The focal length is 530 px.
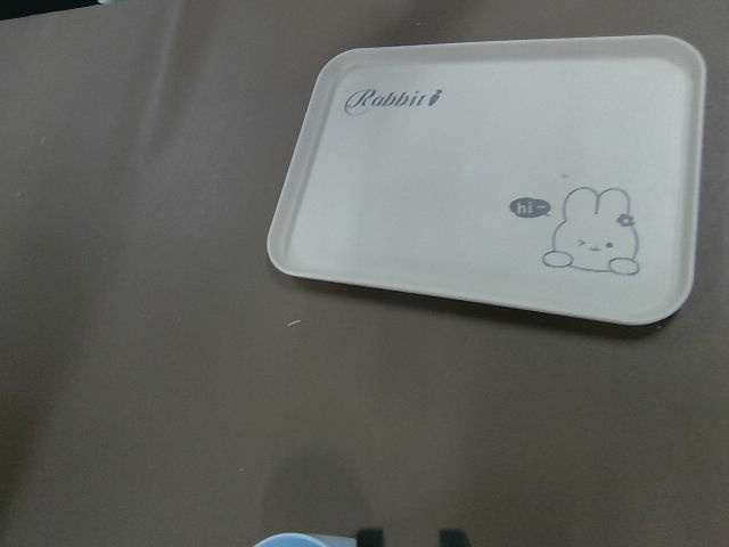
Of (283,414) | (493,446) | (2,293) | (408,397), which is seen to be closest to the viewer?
(493,446)

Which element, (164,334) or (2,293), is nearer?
(164,334)

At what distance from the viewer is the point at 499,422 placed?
0.341m

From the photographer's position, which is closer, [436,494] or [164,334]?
[436,494]

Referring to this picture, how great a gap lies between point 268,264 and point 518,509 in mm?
263

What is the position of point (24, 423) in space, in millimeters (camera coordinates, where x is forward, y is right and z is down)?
(475, -309, 137)

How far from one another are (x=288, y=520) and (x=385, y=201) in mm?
247

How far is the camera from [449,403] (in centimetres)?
35.5

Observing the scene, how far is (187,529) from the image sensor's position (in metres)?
0.387

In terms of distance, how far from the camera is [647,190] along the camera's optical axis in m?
0.358

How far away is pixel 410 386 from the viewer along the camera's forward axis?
0.368 meters

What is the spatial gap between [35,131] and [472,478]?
62.1 centimetres

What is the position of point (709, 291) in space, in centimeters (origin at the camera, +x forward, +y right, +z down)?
(32.6, 21.3, 1.2)

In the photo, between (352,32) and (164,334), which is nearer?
(164,334)

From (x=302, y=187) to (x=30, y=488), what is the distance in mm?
347

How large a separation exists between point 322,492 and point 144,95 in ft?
1.516

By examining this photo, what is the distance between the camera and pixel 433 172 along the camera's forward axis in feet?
1.380

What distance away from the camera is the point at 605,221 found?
1.183ft

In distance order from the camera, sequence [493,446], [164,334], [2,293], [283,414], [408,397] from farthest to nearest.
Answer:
[2,293], [164,334], [283,414], [408,397], [493,446]

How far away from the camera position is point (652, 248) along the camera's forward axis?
1.129ft

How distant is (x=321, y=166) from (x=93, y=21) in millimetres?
433

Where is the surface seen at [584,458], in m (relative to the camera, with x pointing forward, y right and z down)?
(0.317, 0.132, 0.113)

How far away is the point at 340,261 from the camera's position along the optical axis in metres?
0.421
